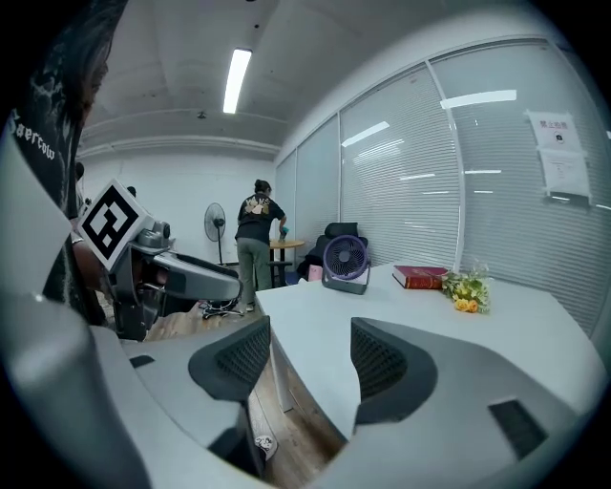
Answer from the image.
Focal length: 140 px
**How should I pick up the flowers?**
Grip them gently by the stems so the blooms aren't crushed.

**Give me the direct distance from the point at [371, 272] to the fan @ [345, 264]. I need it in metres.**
I'd say 0.31 m.

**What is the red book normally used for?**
It is normally used for reading.

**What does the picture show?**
A gripper is over a white table in a room with glass partitions, with several items on the table and a person standing in the background.

